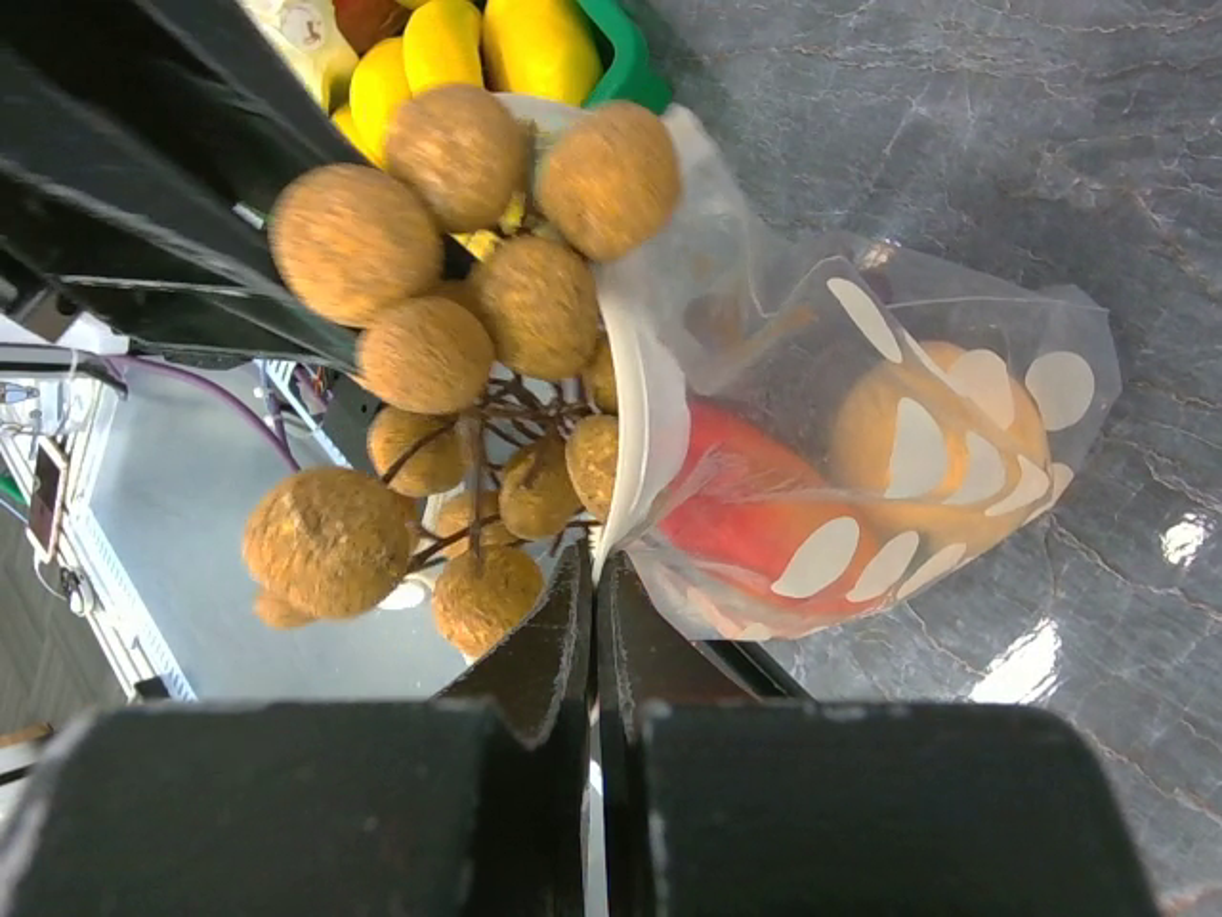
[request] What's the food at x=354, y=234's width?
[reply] 27 mm or so.
